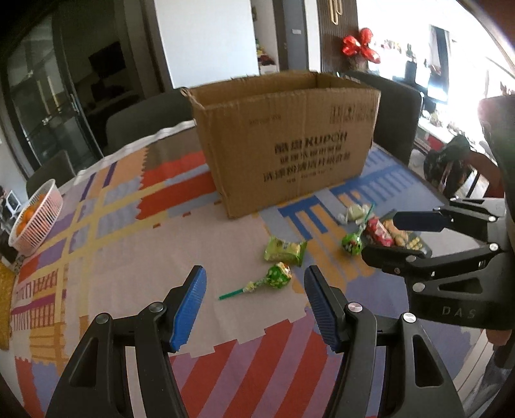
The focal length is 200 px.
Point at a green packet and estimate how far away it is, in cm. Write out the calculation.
Position in the image: (290, 253)
Endpoints: (265, 247), (304, 254)
Size in the image = √((304 - 265)² + (254 - 247)²) = 40 px
Physical size ≈ 4.3 cm
Depth = focal length · physical size / size in the image = 200 · 4.3 / 40 = 21.5 cm
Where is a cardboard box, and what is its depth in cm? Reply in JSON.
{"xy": [281, 137], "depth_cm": 19.2}
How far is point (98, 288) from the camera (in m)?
0.20
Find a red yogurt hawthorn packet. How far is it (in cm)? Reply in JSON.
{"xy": [376, 230], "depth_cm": 20.4}
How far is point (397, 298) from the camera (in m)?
0.16
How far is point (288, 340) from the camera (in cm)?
15.9
